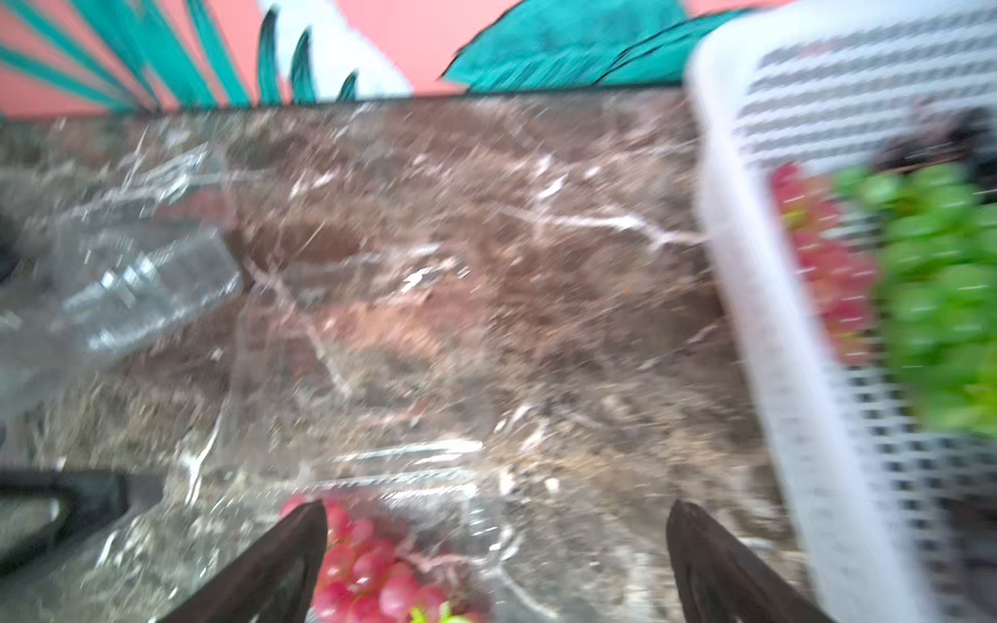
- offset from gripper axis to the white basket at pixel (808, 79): Right by 189 millimetres and up by 116 millimetres
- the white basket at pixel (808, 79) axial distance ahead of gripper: 189 millimetres
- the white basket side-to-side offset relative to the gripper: Right by 189 millimetres
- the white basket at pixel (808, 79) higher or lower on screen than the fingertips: Higher
